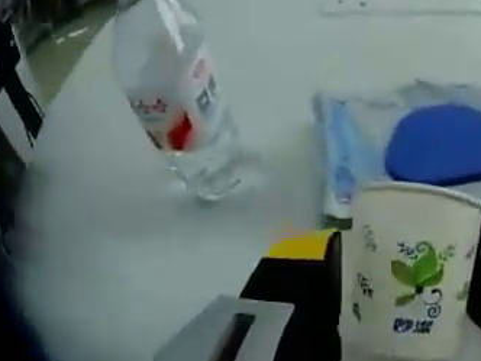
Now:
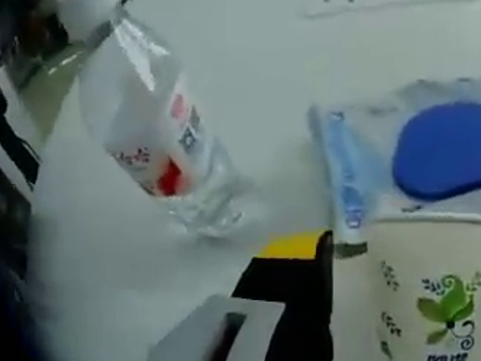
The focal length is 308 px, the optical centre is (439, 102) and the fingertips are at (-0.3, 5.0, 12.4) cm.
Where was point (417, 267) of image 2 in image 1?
[395, 232]
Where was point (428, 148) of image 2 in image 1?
[420, 142]
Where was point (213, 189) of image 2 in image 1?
[219, 151]
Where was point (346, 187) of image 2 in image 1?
[341, 167]
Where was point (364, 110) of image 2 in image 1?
[364, 103]
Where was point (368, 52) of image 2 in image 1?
[374, 53]
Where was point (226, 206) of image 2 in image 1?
[227, 172]
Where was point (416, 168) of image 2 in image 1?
[407, 159]
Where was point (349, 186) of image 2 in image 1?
[343, 166]
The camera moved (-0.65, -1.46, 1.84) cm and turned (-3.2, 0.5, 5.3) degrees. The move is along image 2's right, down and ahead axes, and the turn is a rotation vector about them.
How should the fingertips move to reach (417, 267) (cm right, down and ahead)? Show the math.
Same point in image 1: (395, 232)
Lens distortion: too large to triangulate
Estimated depth ≈ 10.8 cm
Right of the camera ≈ -0.8 cm
Down from the camera ≈ 6.4 cm
Offset = (right, down, depth) − fingertips = (-0.8, 6.4, 10.8) − (-0.3, 5.0, 12.4) = (-0.5, 1.4, -1.6) cm
Between the fingers? maybe
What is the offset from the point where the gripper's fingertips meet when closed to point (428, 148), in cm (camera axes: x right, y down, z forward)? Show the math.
Same point in image 1: (420, 142)
Lens distortion: small
Without the rotation = (420, 142) rotated by (3.2, -0.5, -5.3) degrees = (420, 126)
Parallax in y = 126 − 148 = -22 px
Pixels from centre = 126 − 102 = 24 px
Depth = (focal length × move down − pixels from centre × move ahead) / parallax = (308 × (-1.46) − 24 × 1.84) / (-22) = (-449.68 − 44.16) / (-22) = -493.84 / (-22) = 22.4 cm
Right of the camera = (x − centre x) × depth / focal length = (428 − 439) × 22.4 / 308 = -0.8 cm
Down from the camera = (y − centre y) × depth / focal length = (148 − 102) × 22.4 / 308 = 3.3 cm
Offset = (right, down, depth) − fingertips = (-0.8, 3.3, 22.4) − (-0.3, 5.0, 12.4) = (-0.5, -1.7, 10.0) cm
Between the fingers? no
